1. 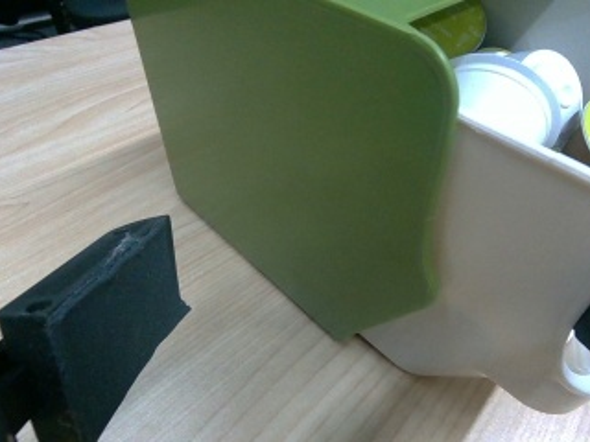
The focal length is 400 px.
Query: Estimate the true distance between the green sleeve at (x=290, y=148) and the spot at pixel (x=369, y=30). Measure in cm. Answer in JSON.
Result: {"answer_cm": 4.7}
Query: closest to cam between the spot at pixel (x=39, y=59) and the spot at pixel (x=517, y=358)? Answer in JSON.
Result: {"answer": "spot at pixel (x=517, y=358)"}
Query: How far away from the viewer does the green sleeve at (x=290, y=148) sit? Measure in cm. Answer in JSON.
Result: {"answer_cm": 12.0}
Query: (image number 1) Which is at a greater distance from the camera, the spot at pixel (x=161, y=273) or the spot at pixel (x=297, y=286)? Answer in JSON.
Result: {"answer": "spot at pixel (x=297, y=286)"}
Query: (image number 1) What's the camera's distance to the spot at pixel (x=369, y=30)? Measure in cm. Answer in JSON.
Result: {"answer_cm": 7.8}
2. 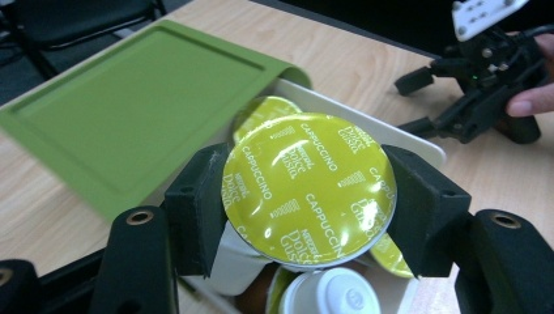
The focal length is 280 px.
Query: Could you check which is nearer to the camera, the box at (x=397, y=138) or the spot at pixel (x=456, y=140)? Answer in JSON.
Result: {"answer": "box at (x=397, y=138)"}
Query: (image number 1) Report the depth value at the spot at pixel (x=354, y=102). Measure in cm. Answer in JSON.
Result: {"answer_cm": 9.1}
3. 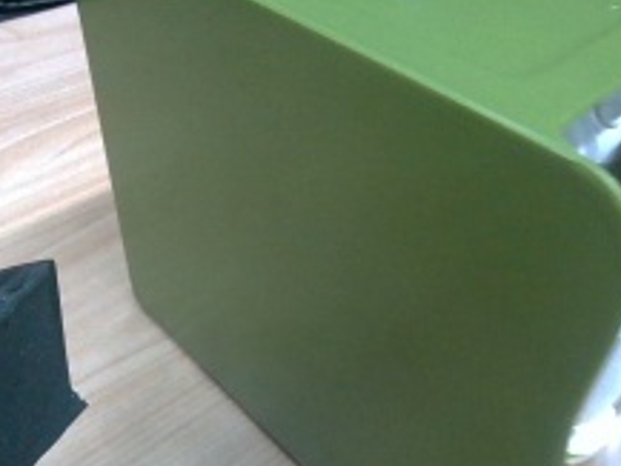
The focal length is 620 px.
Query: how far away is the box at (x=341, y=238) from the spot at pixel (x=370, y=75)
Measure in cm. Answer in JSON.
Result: {"answer_cm": 3.2}
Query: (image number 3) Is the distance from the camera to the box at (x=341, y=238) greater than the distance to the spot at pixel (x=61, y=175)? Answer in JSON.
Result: {"answer": false}
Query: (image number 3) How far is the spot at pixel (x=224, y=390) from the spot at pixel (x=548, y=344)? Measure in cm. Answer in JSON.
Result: {"answer_cm": 12.8}
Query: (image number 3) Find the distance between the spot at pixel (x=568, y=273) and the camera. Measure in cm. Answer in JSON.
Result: {"answer_cm": 8.0}
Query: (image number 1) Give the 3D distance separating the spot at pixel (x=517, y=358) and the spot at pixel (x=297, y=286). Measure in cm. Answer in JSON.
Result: {"answer_cm": 9.2}
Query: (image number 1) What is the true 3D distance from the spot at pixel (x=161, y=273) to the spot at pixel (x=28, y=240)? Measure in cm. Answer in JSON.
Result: {"answer_cm": 15.8}
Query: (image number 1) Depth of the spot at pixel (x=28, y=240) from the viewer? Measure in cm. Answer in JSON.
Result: {"answer_cm": 20.5}
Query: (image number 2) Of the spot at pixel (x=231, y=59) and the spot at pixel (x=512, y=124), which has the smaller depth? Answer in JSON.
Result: {"answer": "spot at pixel (x=231, y=59)"}
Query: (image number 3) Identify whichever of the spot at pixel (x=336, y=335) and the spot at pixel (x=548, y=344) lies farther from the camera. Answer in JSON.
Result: {"answer": "spot at pixel (x=336, y=335)"}
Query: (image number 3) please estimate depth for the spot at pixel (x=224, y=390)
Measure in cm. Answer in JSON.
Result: {"answer_cm": 19.5}
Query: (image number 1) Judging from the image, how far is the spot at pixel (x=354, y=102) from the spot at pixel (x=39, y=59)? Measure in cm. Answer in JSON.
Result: {"answer_cm": 33.6}
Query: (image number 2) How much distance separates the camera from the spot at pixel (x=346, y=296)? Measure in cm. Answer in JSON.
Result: {"answer_cm": 14.4}
